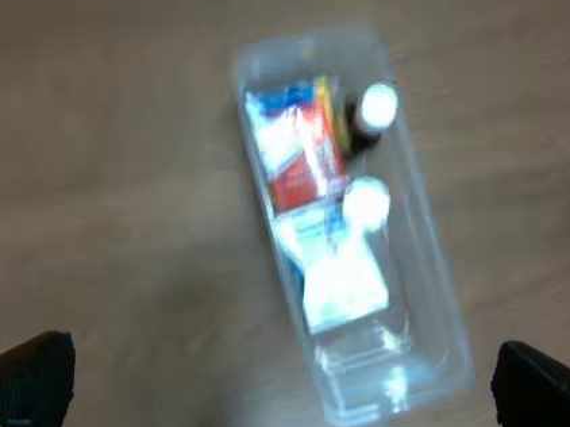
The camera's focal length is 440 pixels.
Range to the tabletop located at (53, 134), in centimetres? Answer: Looks like 45.2 centimetres.
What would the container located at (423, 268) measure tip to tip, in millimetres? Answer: About 412 millimetres, I think.
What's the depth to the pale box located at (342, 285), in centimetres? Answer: The depth is 44.0 centimetres.
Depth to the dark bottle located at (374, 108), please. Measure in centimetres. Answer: It's 35.3 centimetres away.
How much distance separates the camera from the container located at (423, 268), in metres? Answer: Approximately 0.466 metres.
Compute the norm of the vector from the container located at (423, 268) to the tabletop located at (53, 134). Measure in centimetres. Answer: The distance is about 41.2 centimetres.
